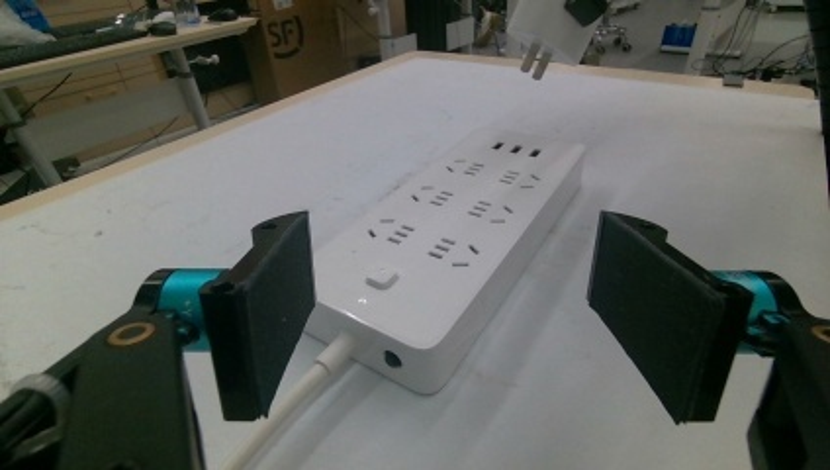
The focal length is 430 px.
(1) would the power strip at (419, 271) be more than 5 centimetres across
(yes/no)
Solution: yes
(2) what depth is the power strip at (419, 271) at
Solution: The depth is 20.2 centimetres.
